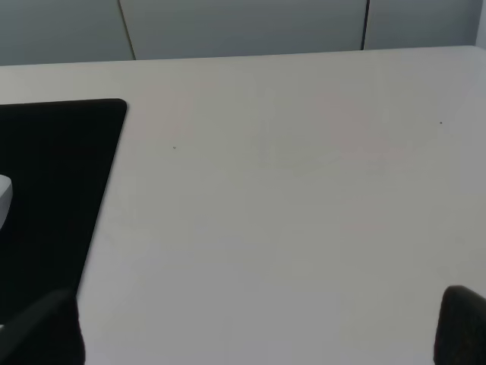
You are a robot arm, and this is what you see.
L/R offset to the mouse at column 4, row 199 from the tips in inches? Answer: 9.1 in left
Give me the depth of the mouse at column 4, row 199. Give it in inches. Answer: 18.4 in
